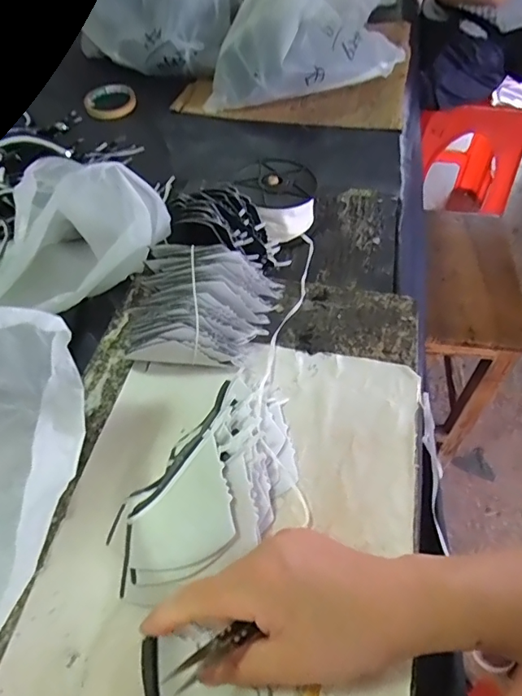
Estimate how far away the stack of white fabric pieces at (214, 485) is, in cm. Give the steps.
Edge pixels: (283, 401), (119, 597)
Physical span ≈ 18.8 cm
Apparent span = sqrt((283 - 119)^2 + (597 - 401)^2) = 256 px
Focal length ≈ 480 px
Depth = focal length * physical span / apparent span = 480 * 18.8 / 256 = 35.2 cm
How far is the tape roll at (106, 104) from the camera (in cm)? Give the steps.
Edge pixels: (83, 101), (137, 101)
Physical span ≈ 9.0 cm
Apparent span = 137 - 83 = 54 px
Depth = focal length * physical span / apparent span = 480 * 9.0 / 54 = 80.0 cm
